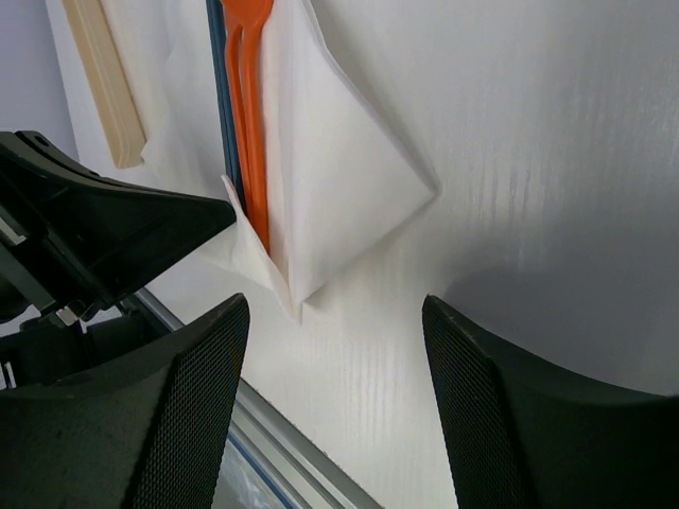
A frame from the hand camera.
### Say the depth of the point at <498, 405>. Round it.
Its depth is about 8 centimetres.

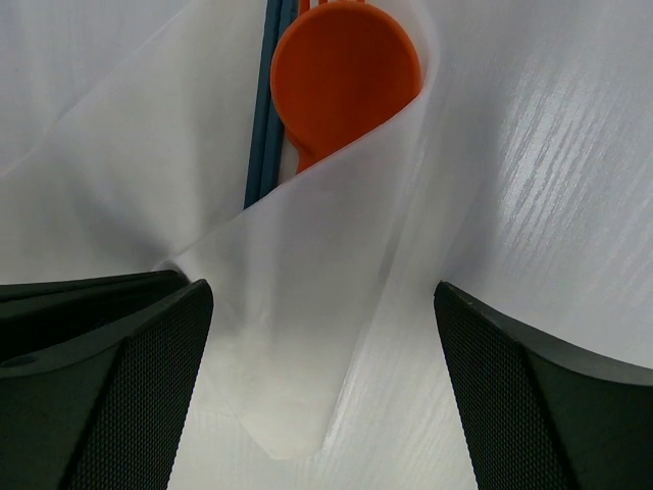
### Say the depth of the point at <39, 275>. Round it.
Its depth is about 19 centimetres.

